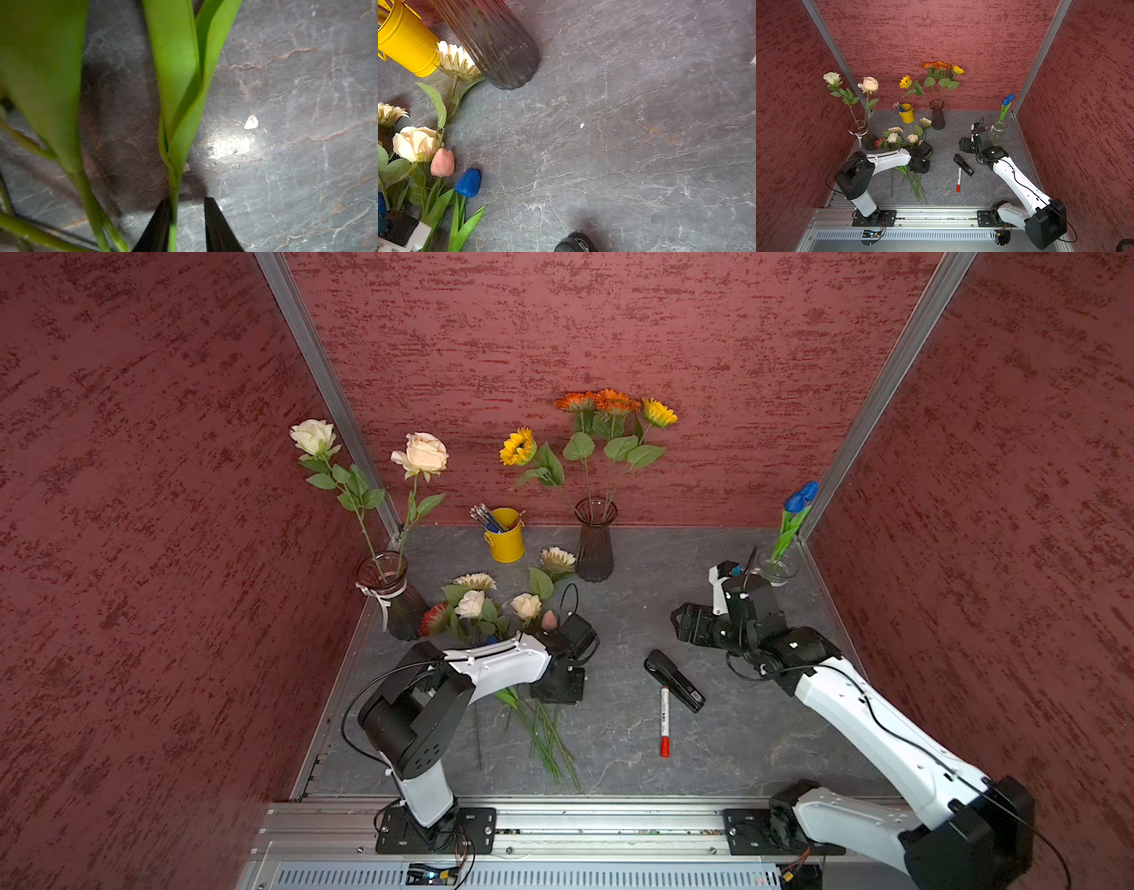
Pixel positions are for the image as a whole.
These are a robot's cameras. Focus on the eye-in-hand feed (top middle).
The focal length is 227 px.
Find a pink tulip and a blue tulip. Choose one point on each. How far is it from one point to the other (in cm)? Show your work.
Pink tulip: at (442, 160), depth ~ 37.5 cm
Blue tulip: at (468, 181), depth ~ 34.5 cm
Gap across the image ~ 6.2 cm
Depth gap = 37.5 - 34.5 = 3.0 cm
Distance = sqrt(gap across the image**2 + depth gap**2) = sqrt(6.2**2 + 3.0**2) = 6.9 cm
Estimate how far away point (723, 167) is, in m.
0.255
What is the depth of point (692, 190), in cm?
26.0
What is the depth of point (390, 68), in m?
0.562
